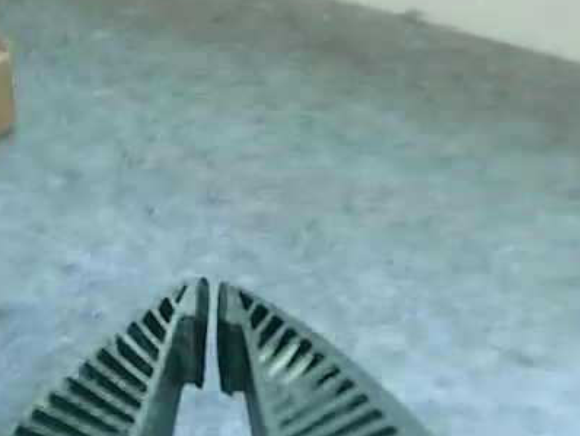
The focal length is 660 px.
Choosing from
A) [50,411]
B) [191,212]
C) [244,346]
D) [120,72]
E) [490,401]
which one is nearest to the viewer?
[50,411]

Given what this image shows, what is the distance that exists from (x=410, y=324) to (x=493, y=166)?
11.6 cm

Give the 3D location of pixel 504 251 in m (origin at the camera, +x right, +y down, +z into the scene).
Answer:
(0.096, 0.015, 0.303)

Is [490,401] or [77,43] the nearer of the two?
[490,401]

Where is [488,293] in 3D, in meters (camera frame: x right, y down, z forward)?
(0.084, 0.032, 0.285)

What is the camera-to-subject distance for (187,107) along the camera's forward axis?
0.332 meters

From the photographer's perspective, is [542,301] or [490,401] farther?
[542,301]

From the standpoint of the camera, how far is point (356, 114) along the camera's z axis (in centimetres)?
35.3

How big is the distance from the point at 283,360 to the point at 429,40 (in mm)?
352

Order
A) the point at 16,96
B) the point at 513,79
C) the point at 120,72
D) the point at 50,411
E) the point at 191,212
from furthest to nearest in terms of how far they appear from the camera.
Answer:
the point at 513,79 > the point at 120,72 > the point at 16,96 > the point at 191,212 > the point at 50,411

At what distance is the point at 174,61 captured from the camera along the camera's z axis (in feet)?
1.167

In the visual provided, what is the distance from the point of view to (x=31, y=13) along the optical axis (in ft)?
1.190

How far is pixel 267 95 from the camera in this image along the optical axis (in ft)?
1.151

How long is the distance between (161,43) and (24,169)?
0.401 ft

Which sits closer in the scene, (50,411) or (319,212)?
(50,411)

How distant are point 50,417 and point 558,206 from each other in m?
0.293

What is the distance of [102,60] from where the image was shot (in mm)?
345

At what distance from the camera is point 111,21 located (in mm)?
372

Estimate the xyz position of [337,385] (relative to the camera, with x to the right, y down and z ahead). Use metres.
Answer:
(0.007, 0.024, 0.098)

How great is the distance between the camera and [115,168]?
293mm

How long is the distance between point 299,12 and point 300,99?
91 millimetres

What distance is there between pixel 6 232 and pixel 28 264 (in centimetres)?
1.9

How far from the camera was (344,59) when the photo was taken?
0.387m
